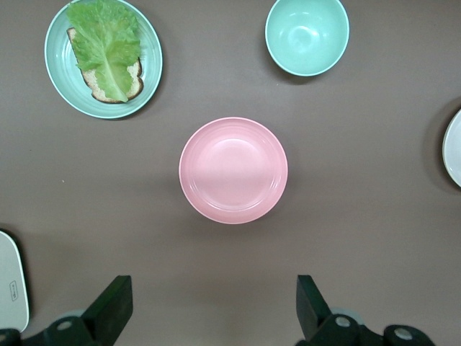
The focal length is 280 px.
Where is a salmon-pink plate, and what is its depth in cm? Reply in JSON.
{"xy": [233, 169], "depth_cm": 52.9}
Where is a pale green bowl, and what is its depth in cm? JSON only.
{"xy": [306, 34], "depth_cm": 47.6}
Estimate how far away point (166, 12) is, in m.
0.48
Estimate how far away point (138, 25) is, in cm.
47.0
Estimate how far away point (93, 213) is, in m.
0.54
